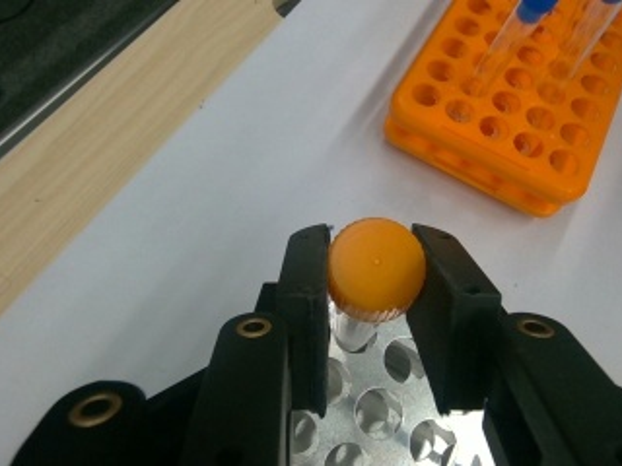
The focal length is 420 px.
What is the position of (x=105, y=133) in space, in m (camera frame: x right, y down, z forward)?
(-0.151, -0.074, 0.317)

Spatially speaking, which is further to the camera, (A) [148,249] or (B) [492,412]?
(A) [148,249]

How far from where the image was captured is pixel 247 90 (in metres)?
0.308

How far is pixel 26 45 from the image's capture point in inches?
46.15

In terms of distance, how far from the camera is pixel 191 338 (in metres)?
0.243

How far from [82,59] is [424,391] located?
1308 mm

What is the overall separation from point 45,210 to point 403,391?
263 mm

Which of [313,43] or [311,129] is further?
[313,43]

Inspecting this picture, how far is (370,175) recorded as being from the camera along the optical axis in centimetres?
28.5

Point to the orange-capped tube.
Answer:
(376, 278)

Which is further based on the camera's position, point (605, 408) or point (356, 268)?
point (356, 268)

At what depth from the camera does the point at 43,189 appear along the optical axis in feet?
0.983

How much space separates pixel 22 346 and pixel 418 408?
0.216 metres

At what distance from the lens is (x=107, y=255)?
0.855 ft

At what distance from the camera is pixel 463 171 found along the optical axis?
268 millimetres

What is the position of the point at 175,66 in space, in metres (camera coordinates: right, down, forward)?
(-0.107, -0.133, 0.341)

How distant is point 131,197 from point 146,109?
0.288 ft

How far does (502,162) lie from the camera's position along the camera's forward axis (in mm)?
237
